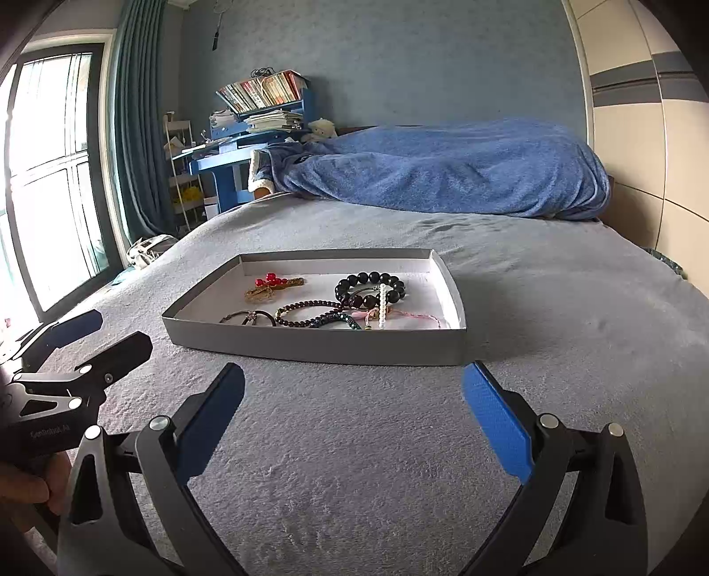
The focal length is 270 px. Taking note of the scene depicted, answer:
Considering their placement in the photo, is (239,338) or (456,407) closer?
(456,407)

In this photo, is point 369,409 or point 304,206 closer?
point 369,409

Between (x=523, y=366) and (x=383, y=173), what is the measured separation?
85.9 centimetres

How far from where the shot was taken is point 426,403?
179 mm

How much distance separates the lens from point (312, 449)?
0.494 feet

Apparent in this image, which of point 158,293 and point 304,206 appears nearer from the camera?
point 158,293

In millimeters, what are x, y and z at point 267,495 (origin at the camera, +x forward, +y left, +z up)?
(120, 48, -119)

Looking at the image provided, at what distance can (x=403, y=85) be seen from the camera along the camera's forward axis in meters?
1.32

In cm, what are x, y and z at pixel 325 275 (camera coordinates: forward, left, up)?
(38.2, 3.5, 2.1)

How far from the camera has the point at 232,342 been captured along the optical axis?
226mm

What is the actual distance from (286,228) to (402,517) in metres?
0.63

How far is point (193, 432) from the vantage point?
0.07 m

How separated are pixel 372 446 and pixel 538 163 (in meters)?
0.96

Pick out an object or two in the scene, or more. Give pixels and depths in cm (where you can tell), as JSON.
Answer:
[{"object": "window", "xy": [48, 177]}, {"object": "bed", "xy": [399, 421], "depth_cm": 16.8}]

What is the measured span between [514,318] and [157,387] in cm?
37.0

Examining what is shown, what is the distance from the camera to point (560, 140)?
0.64 metres

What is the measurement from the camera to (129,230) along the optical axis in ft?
4.58

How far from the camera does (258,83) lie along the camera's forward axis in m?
1.32
